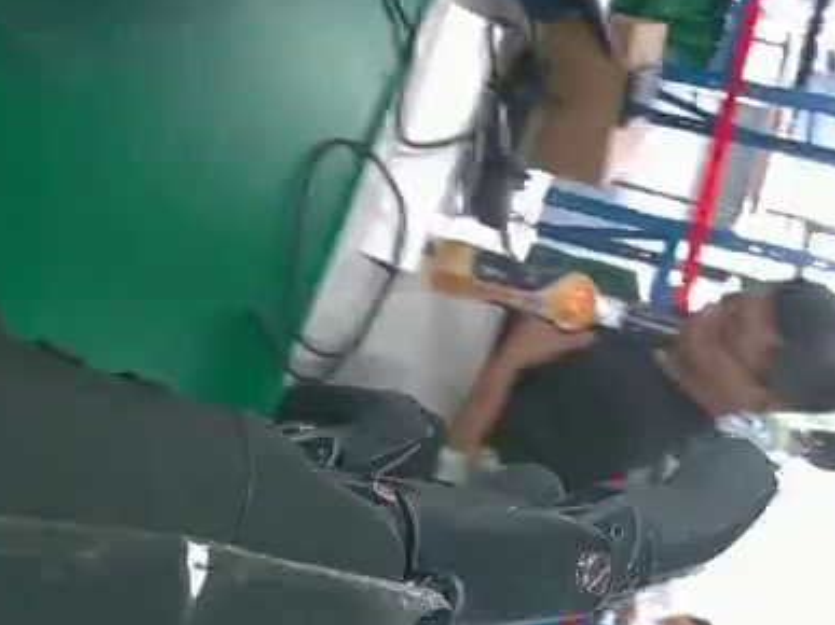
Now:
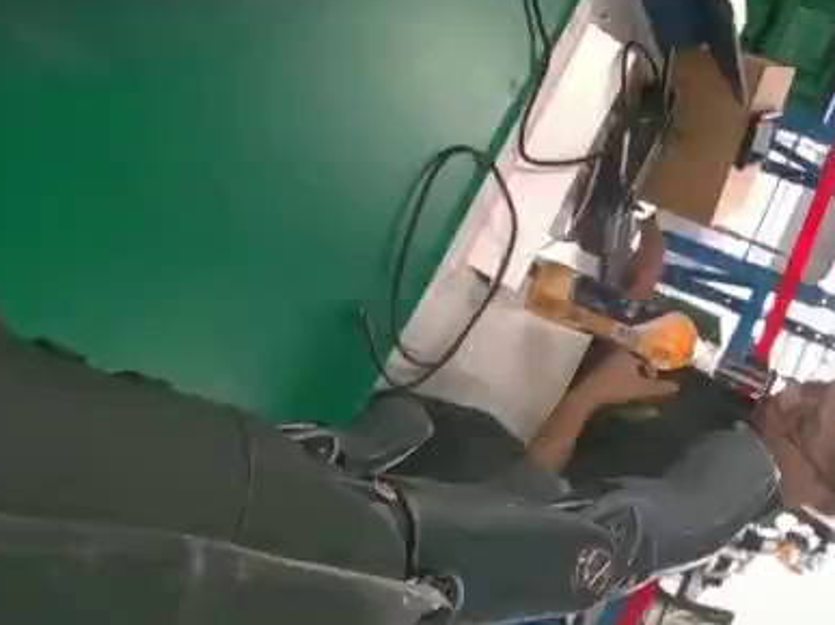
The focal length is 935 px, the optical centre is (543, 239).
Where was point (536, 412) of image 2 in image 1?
[455, 389]
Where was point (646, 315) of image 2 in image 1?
[545, 279]
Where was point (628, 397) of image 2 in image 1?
[546, 360]
